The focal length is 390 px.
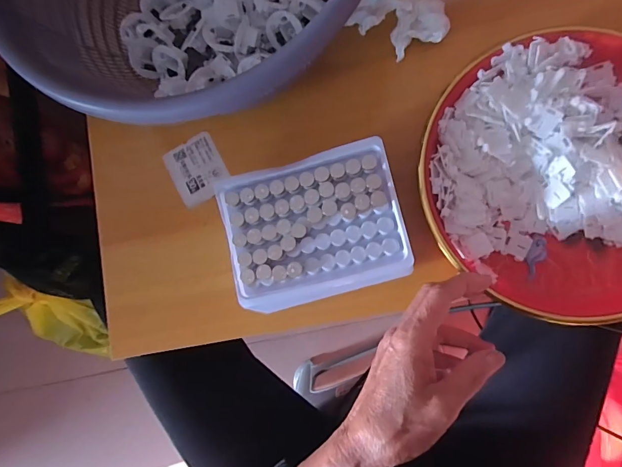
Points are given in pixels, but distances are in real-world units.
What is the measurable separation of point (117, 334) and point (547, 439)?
1.376 feet

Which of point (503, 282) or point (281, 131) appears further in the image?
point (281, 131)

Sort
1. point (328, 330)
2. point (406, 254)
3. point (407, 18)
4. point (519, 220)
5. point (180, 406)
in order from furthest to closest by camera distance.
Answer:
point (328, 330) → point (180, 406) → point (407, 18) → point (519, 220) → point (406, 254)

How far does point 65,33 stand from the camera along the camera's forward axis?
34.6 centimetres

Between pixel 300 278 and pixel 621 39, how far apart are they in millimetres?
304

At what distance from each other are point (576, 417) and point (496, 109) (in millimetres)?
307

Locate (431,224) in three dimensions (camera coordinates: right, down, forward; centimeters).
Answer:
(9.2, -0.7, 29.6)

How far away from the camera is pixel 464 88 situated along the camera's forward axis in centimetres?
30.6

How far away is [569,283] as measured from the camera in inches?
11.59

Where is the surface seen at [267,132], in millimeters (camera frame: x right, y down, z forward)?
(-37, -89, 349)

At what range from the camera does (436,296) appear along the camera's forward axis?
0.855 feet

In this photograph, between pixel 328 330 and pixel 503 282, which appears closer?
pixel 503 282

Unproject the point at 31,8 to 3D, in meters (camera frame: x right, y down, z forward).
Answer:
(-0.222, -0.180, 0.331)

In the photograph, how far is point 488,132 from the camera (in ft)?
0.97

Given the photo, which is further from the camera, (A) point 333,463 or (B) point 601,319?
(B) point 601,319

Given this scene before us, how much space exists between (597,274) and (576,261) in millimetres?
19

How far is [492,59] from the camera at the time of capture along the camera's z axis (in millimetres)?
301

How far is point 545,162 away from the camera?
28.5 cm

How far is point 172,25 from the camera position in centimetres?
37.2

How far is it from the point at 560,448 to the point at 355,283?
0.920ft

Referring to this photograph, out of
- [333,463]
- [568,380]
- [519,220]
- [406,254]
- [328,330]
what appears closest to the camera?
[333,463]

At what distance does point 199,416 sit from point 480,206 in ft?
1.18

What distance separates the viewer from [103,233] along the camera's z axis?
0.38 m
